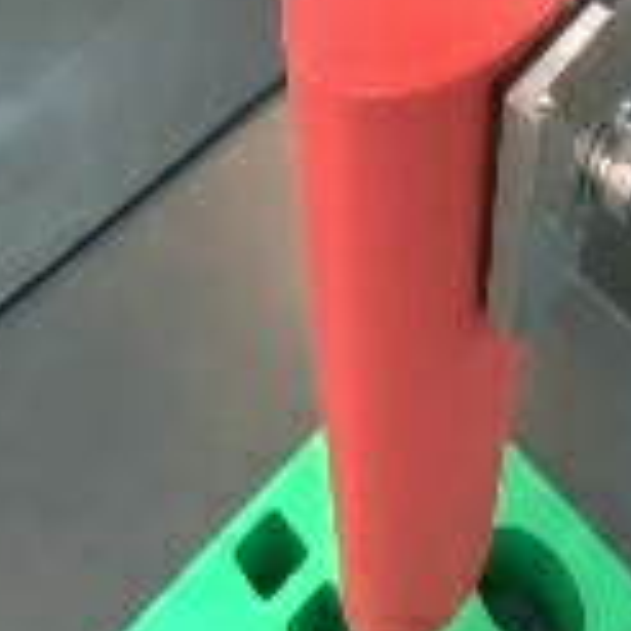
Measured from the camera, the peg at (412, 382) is 13.9 centimetres away.
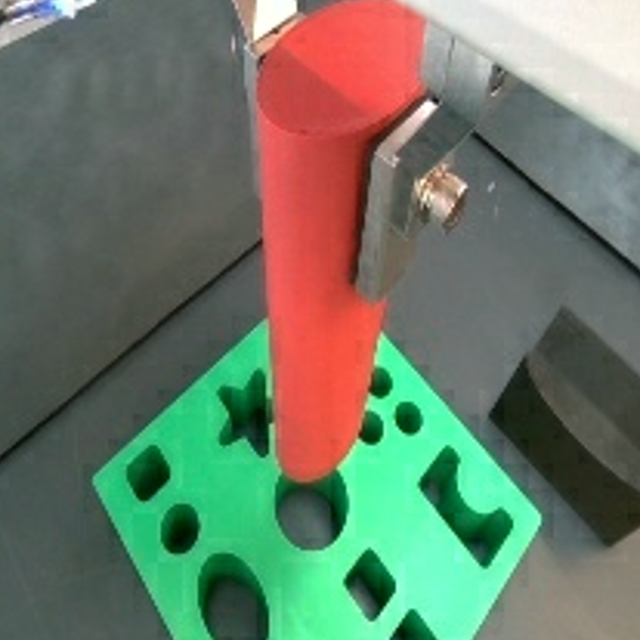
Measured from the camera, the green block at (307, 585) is 31.9 centimetres away.
